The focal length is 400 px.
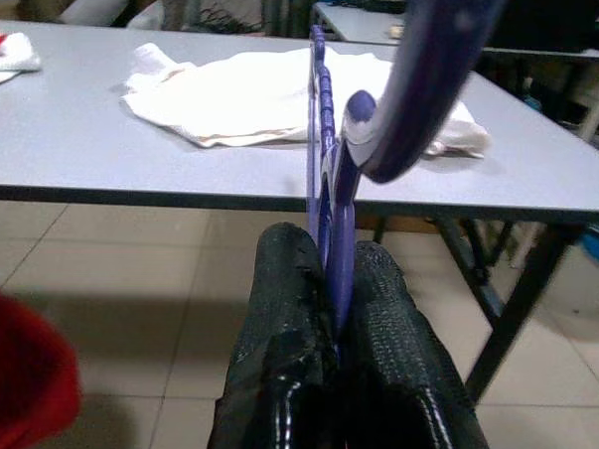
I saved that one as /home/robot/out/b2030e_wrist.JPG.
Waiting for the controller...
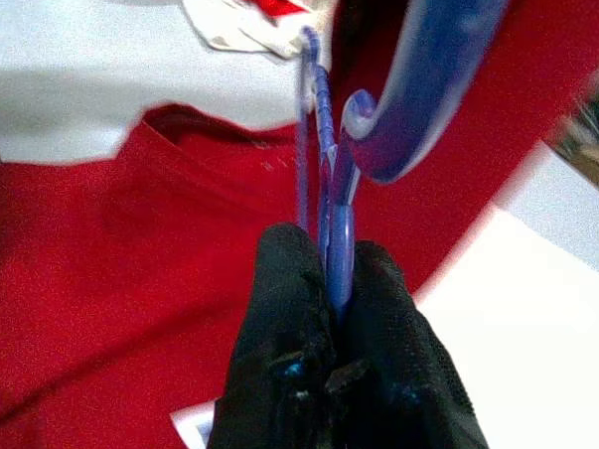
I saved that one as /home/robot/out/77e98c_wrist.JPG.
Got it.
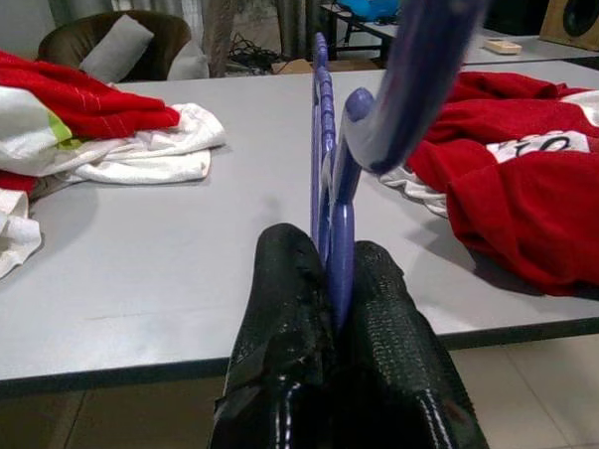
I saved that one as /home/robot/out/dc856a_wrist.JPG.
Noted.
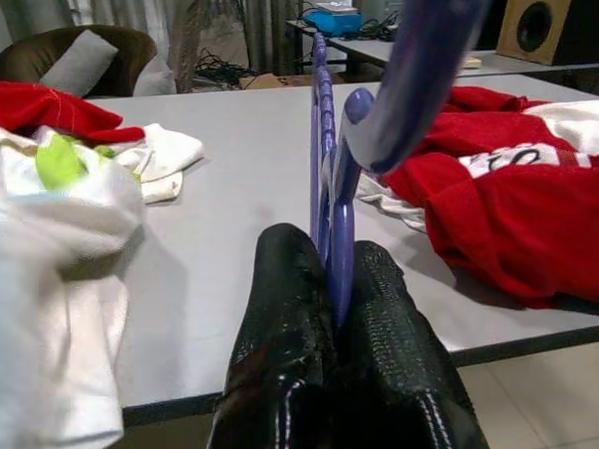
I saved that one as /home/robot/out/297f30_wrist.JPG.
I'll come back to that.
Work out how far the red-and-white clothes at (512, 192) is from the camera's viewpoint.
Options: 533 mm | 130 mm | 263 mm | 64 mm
263 mm
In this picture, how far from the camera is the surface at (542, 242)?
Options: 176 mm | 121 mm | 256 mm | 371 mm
256 mm
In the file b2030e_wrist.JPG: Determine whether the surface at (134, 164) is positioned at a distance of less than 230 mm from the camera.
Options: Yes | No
No
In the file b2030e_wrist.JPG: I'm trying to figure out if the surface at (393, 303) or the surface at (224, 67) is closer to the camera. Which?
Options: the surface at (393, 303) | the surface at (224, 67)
the surface at (393, 303)
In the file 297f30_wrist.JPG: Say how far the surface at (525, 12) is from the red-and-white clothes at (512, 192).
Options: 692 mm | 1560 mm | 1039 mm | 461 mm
1039 mm
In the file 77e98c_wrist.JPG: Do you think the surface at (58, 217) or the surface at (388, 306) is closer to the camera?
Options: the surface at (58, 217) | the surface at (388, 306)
the surface at (388, 306)
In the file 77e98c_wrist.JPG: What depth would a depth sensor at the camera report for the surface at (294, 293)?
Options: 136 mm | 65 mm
65 mm
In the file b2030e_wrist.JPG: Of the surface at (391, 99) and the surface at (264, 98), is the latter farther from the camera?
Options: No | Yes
Yes
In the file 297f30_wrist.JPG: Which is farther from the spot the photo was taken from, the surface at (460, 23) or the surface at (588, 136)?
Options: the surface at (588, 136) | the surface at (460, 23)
the surface at (588, 136)
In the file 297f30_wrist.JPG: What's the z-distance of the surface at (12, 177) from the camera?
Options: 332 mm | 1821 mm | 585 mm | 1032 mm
332 mm
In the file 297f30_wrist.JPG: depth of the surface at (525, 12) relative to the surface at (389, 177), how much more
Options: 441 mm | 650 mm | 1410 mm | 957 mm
650 mm
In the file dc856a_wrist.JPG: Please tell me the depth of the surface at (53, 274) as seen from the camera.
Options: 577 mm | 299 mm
299 mm
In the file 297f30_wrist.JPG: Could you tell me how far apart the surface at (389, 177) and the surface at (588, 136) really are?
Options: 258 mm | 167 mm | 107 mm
258 mm
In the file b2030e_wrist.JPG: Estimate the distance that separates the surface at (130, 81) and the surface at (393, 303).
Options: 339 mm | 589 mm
589 mm
